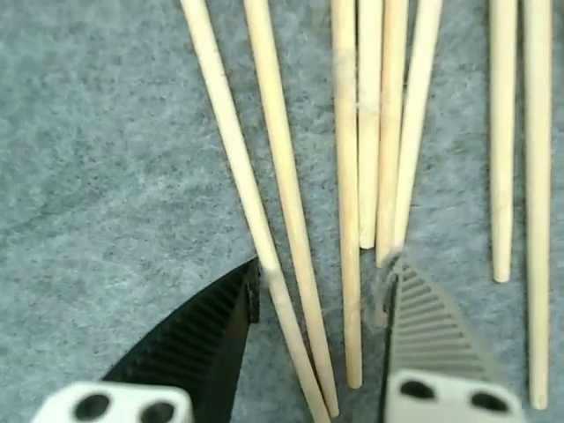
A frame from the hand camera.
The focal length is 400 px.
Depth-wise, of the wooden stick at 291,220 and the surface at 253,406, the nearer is the wooden stick at 291,220.
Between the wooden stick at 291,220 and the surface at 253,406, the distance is 3in.
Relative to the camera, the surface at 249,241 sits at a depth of 5in.
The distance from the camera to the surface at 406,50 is 4in.
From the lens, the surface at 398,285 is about 4in away.
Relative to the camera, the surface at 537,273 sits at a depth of 5in.
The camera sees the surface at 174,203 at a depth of 5in.
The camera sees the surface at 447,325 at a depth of 4in.
